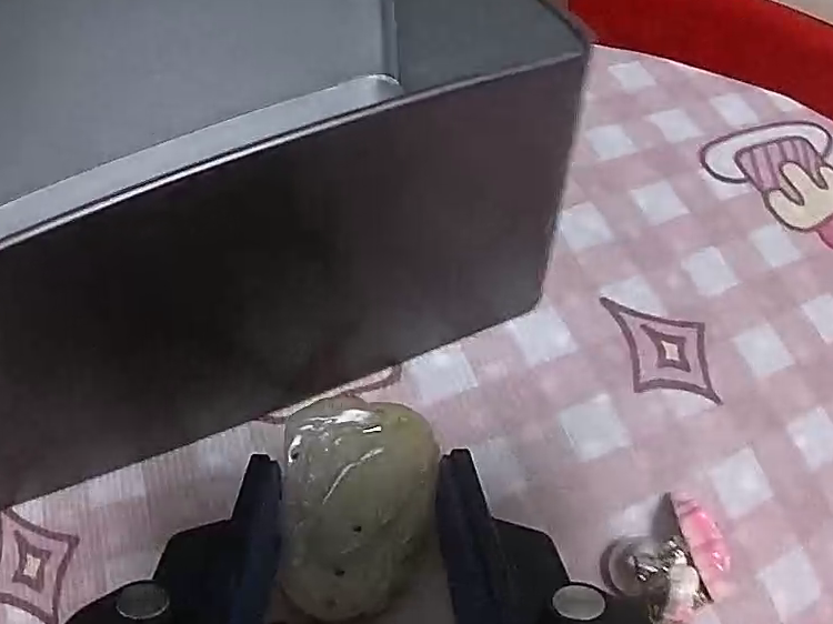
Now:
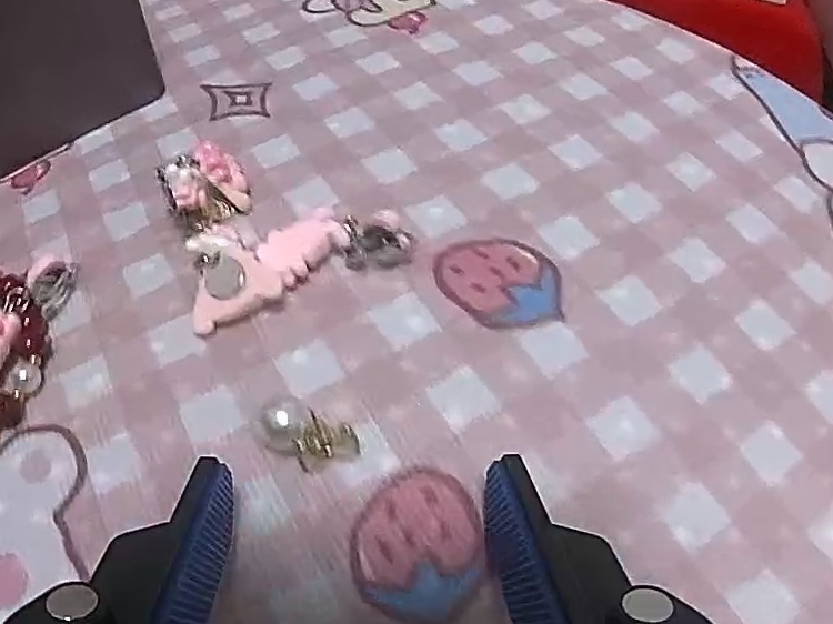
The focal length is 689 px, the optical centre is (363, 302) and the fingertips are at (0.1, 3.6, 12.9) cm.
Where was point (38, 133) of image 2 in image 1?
[354, 356]
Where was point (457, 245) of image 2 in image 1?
out of view
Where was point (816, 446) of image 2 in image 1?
out of view
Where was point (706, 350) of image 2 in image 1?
out of view
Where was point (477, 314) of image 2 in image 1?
out of view
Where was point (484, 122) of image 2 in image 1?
out of view
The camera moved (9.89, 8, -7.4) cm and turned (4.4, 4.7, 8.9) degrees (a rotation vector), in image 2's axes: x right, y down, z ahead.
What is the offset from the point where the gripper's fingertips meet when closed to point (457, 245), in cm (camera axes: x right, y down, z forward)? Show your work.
In image 1: out of view, so can't triangulate
Depth ≈ 17.0 cm
Right of the camera = (x − centre x) × depth / focal length = (457 − 363) × 17.0 / 689 = 2.3 cm
Down from the camera = (y − centre y) × depth / focal length = (245 − 302) × 17.0 / 689 = -1.4 cm
From the fingertips = (right, down, depth) − fingertips = (2.3, -1.4, 17.0) − (0.1, 3.6, 12.9) = (2.2, -5.0, 4.1) cm
If I closed now, would that point be between the fingertips? no
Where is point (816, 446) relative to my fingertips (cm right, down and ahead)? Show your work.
In image 1: out of view, so can't triangulate
Depth ≈ 12.5 cm
Right of the camera ≈ 10.0 cm
Down from the camera ≈ 3.2 cm
From the fingertips = (right, down, depth) − fingertips = (10.0, 3.2, 12.5) − (0.1, 3.6, 12.9) = (9.9, -0.4, -0.4) cm
If I closed now, would that point be between the fingertips? no
